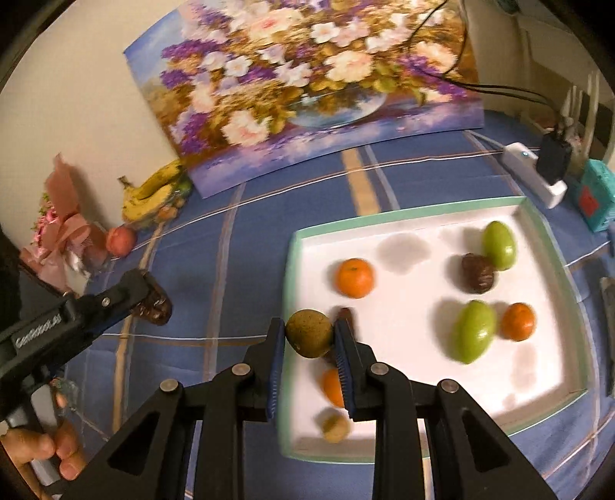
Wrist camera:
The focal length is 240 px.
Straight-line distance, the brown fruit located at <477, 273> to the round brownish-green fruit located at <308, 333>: 16.2cm.
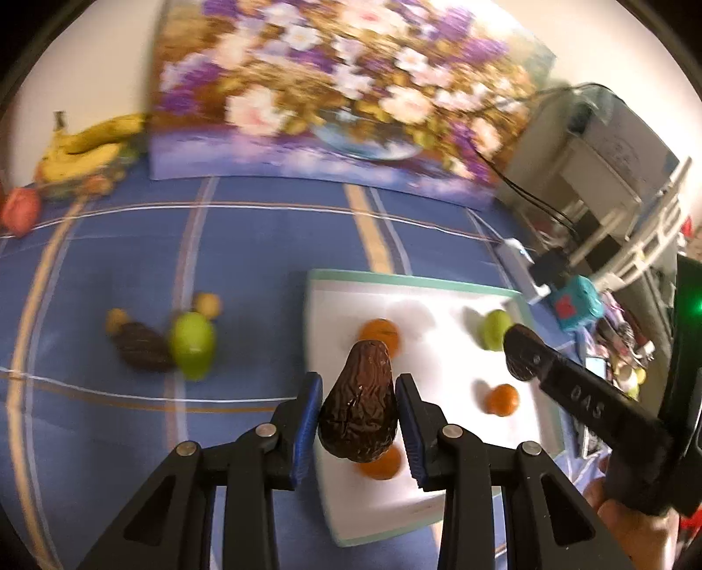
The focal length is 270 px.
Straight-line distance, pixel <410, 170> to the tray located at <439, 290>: 21.1cm.
